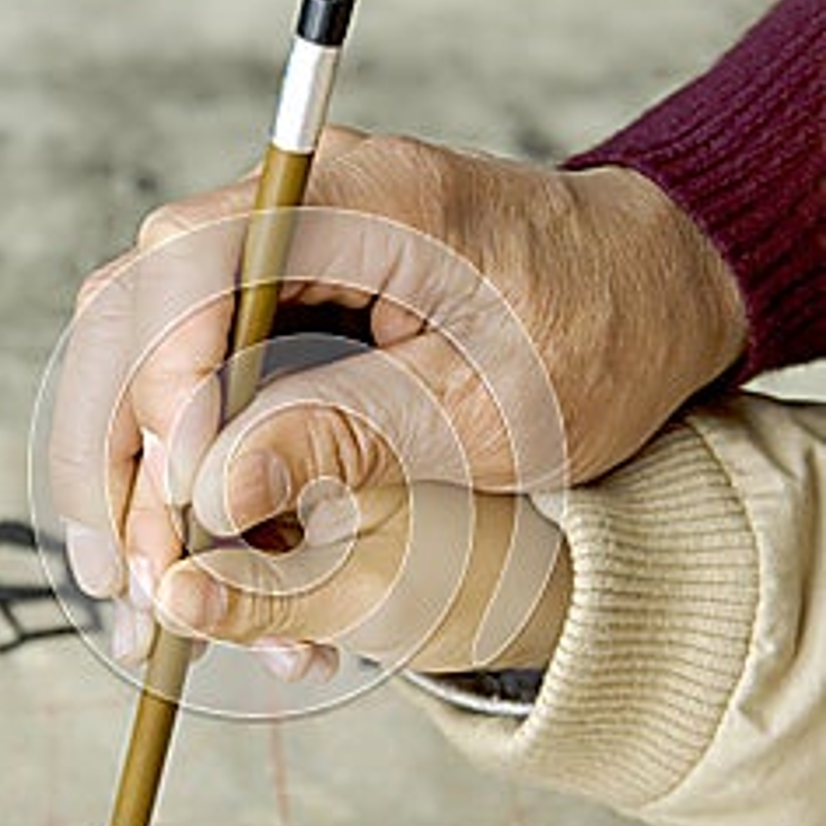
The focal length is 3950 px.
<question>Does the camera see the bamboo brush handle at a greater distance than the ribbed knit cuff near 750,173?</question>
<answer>no</answer>
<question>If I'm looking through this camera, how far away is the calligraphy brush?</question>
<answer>817 mm</answer>
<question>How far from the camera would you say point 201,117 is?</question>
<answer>1225 mm</answer>
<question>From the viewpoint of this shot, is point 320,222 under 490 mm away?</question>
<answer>no</answer>
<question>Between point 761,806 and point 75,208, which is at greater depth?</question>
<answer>point 75,208</answer>
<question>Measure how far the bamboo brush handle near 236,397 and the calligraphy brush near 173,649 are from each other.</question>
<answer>60 mm</answer>
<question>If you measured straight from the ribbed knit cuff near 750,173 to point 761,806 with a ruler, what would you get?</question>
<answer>158 mm</answer>
